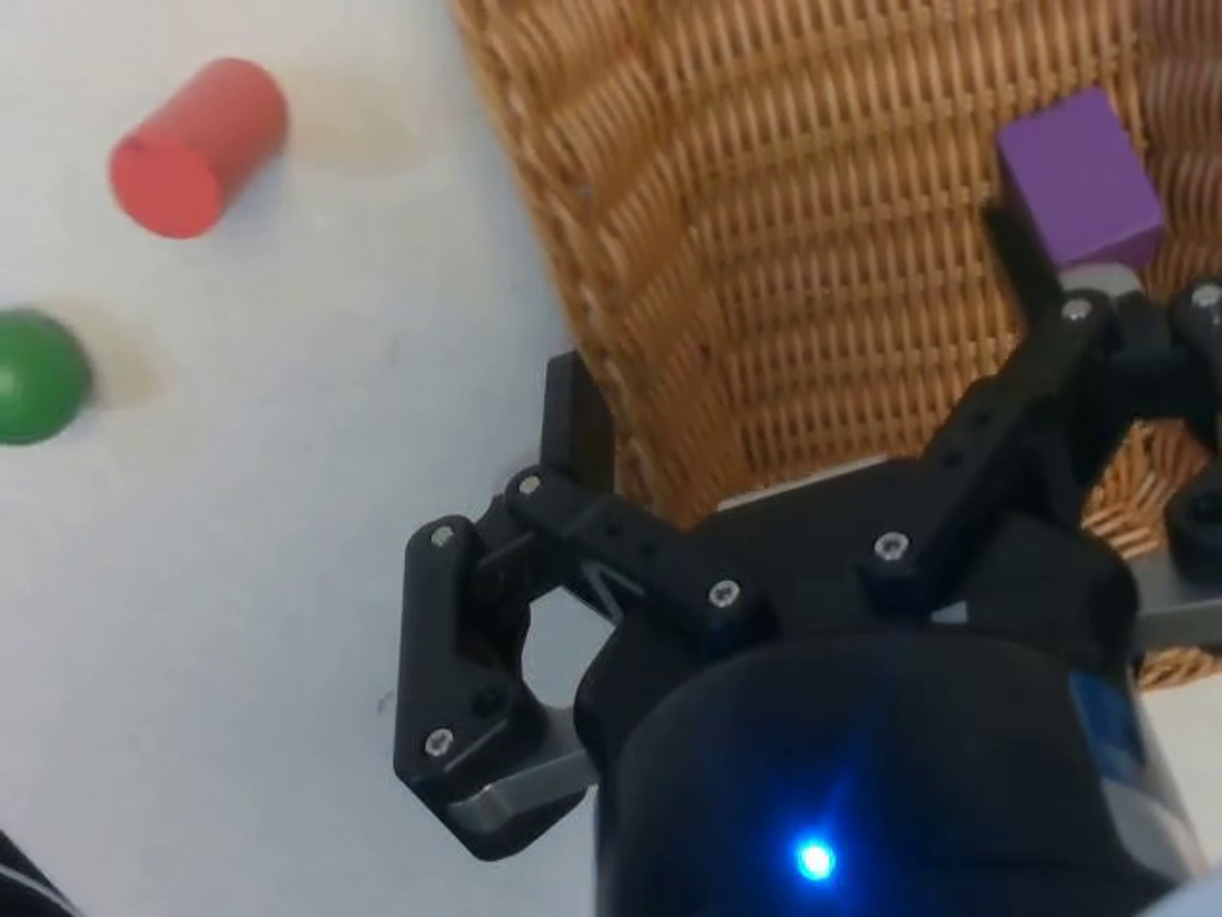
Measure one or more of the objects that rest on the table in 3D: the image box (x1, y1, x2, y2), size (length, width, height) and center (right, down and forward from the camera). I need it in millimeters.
- red cylinder: [111, 59, 288, 239]; [31, 28, 57]; [-111, -88, 326] mm

